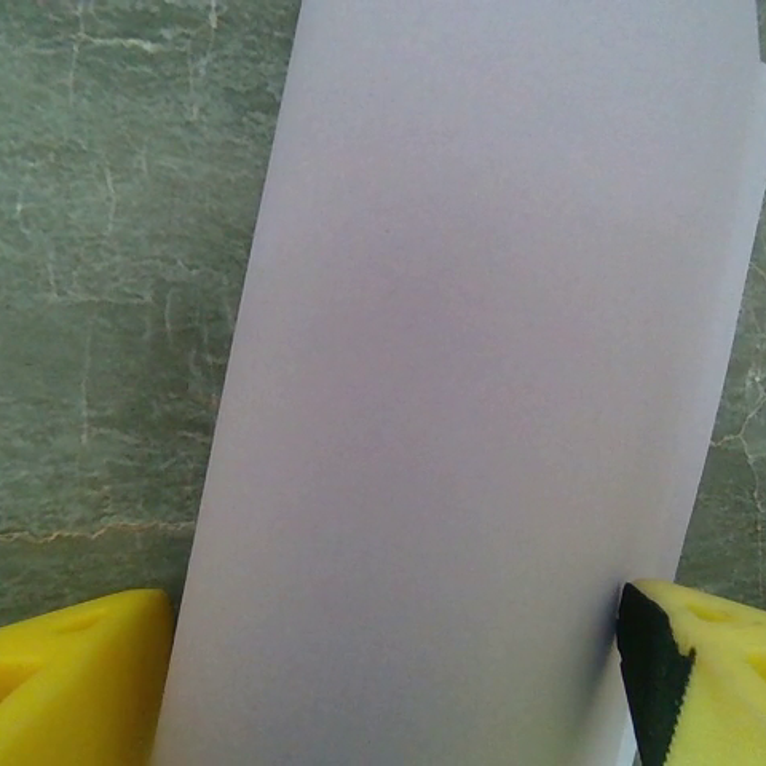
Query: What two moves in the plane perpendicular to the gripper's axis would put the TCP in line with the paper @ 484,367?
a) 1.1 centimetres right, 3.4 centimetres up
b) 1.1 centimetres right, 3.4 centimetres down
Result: a
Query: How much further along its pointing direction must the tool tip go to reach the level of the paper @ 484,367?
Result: 1.4 centimetres
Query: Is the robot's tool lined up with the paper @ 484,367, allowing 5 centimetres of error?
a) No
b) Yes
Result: b
